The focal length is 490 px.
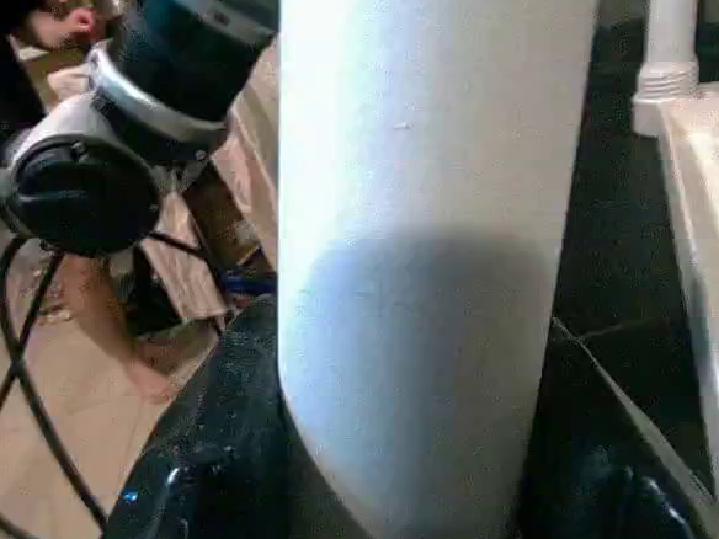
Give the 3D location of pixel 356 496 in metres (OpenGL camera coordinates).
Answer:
(0.000, -0.033, -0.070)

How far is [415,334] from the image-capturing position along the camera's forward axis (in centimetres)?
6.5

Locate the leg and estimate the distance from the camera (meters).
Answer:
(436,230), 0.062 meters

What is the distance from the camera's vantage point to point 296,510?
7.5cm

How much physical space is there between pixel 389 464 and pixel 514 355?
0.02 m

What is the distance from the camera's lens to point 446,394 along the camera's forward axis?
0.219 feet

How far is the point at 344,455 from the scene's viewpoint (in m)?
0.07

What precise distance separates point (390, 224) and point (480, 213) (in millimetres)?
11

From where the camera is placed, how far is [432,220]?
0.202 ft

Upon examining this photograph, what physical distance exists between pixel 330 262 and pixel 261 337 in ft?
0.07

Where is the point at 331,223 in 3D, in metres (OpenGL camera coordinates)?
(-0.004, 0.006, -0.065)

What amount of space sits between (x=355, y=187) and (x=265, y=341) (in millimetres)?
32

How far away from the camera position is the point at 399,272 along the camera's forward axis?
63mm

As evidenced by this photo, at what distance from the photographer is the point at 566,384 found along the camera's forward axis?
7.5cm

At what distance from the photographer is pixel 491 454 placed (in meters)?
0.07
